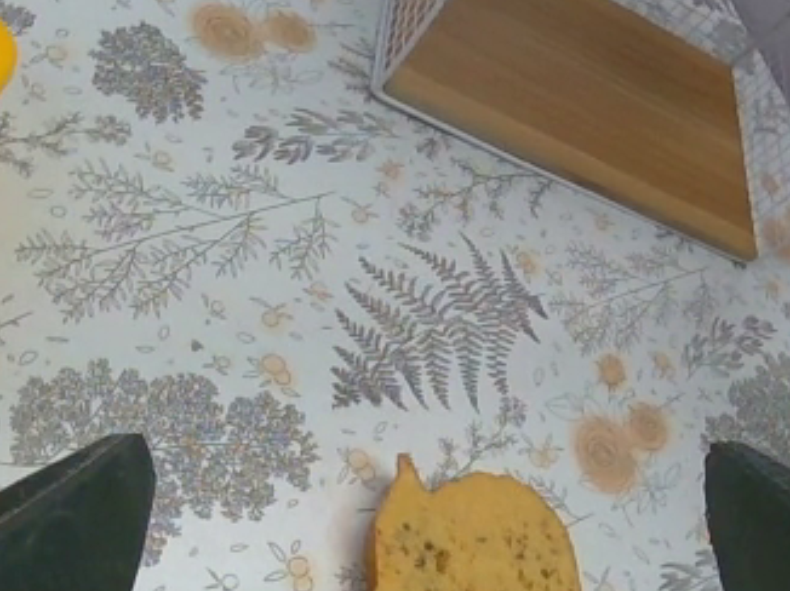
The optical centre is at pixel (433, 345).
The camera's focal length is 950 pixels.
**Question:** With x right, y down, z forward as the camera axes, give the position of the bread slice relative to the gripper's fingertips in centimeters.
**Answer:** (1.8, 8.0, 27.6)

